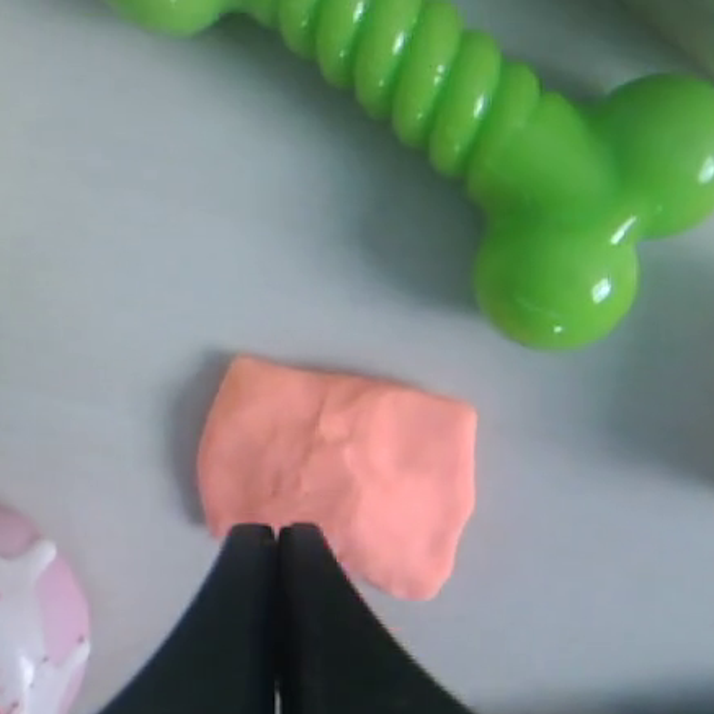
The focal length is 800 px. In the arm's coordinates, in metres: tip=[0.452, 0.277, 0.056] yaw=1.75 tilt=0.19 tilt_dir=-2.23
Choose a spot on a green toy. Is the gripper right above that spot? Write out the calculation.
Green toy: at (574, 183)
Going straight down, the gripper lands at: (305, 452)
Offset right in the image ≈ 0.049 m
Offset up in the image ≈ 0.059 m
Image right, in the arm's axes = (cos(yaw), sin(yaw)) = (cos(1.75), sin(1.75)) = (-0.178, 0.984)
Image up, in the arm's axes = (-sin(yaw), cos(yaw)) = (-0.984, -0.178)
Move = offset right · image right + offset up · image up = 0.049 · (-0.178, 0.984) + 0.059 · (-0.984, -0.178) = (-0.067, 0.038) m
Target = tip + move = (0.452, 0.277) + (-0.067, 0.038) = (0.385, 0.315) m
Distance to move = √((-0.067)² + 0.038²) = 0.077 m
Lined up (within 0.02 m)? 0.077 ≥ 0.02, so no
